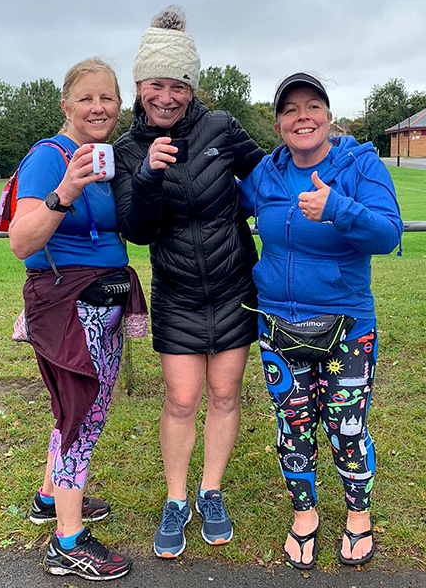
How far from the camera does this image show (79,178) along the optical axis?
2.08 metres

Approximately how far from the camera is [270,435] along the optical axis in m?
3.85

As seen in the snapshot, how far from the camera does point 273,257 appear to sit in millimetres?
2489

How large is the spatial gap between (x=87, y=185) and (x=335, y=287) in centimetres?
110

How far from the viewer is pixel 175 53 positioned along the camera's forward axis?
2363 mm

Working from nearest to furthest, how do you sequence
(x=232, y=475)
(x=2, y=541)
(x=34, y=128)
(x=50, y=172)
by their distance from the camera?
(x=50, y=172) < (x=2, y=541) < (x=232, y=475) < (x=34, y=128)

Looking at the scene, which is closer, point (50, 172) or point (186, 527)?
point (50, 172)

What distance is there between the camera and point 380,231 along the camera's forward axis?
217cm

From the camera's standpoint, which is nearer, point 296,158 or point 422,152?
point 296,158

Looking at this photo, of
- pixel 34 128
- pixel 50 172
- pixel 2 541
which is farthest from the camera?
pixel 34 128

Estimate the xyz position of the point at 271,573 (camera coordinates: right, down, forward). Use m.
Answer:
(0.26, 1.26, 2.57)

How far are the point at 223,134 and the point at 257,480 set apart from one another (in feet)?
6.43

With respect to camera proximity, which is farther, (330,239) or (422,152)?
(422,152)

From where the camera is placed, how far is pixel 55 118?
233 ft

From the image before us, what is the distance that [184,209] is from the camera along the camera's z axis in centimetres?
250

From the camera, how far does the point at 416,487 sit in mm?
3159

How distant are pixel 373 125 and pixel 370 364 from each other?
7890cm

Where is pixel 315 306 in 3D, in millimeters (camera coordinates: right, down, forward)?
(431, 53, 2419)

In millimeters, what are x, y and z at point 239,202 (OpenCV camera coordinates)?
(124, -428, 2683)

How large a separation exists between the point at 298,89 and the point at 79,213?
1.02 meters

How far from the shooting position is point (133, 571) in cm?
260

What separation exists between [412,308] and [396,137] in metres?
70.8

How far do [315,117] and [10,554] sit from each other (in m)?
2.44
